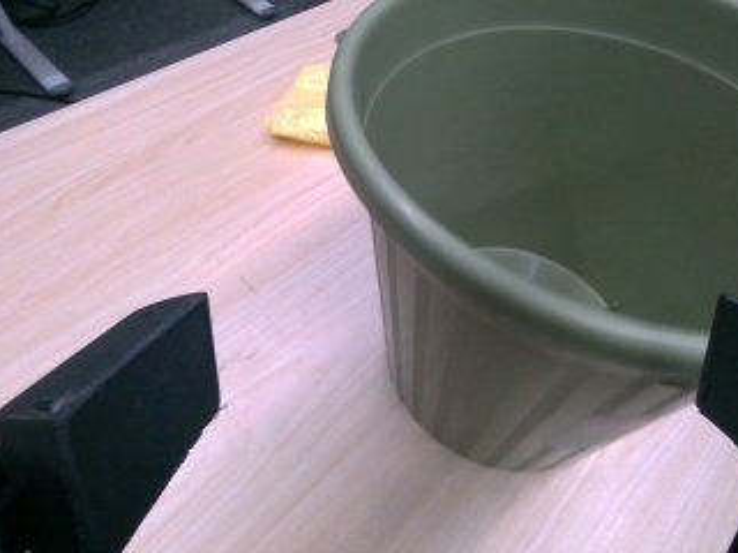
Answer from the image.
which one is more distant the surface at (559, 243) or the surface at (610, 339)
Format: JSON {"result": "surface at (559, 243)"}
How much farther from the viewer is the surface at (49, 102) than the surface at (621, 300), in m? Format: JSON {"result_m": 1.323}
How far into the scene is the surface at (471, 79), counting from the camera, in m? Format: JSON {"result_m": 0.254}
From where this photo was taken, how far away is the surface at (372, 498), in m? Format: JSON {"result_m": 0.280}
Distance from the surface at (559, 243) to the surface at (471, 79), in m? Format: JSON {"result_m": 0.120}
